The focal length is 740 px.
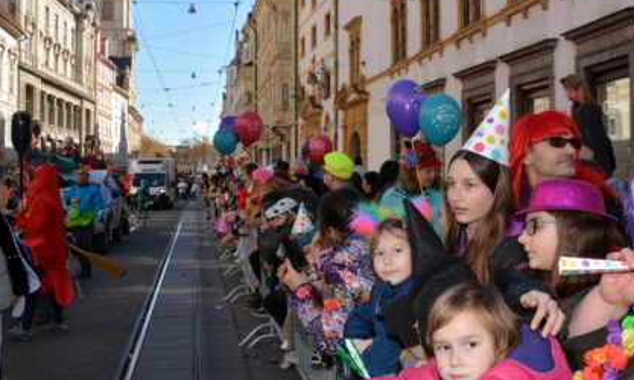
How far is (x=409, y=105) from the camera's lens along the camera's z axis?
10.1 metres

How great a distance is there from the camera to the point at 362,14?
25765mm

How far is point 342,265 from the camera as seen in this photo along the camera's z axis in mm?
4615

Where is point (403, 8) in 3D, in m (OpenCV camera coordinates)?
(2.55, -5.35, 21.61)

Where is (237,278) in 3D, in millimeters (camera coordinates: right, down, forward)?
(-1416, 1592, 13292)

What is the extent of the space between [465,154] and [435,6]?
16.3 metres

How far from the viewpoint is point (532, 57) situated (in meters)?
13.6

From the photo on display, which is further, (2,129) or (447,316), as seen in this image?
(2,129)

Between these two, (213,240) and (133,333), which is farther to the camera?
(213,240)

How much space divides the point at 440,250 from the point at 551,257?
55cm

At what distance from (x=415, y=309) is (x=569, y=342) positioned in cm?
63

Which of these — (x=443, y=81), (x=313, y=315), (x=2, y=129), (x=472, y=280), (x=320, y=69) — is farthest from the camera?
(x=2, y=129)

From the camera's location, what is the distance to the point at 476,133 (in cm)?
377

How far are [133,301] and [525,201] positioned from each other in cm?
801

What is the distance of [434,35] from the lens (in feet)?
63.3

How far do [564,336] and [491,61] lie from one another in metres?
13.6

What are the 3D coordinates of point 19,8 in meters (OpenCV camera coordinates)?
(-21.02, -12.82, 51.67)

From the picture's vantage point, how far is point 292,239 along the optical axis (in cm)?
611

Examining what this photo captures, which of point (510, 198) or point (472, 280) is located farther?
point (510, 198)

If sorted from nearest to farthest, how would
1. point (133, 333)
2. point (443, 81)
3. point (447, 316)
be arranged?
point (447, 316) < point (133, 333) < point (443, 81)

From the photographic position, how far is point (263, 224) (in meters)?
9.66

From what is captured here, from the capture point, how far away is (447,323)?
7.63 feet

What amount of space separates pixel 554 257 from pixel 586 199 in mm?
235
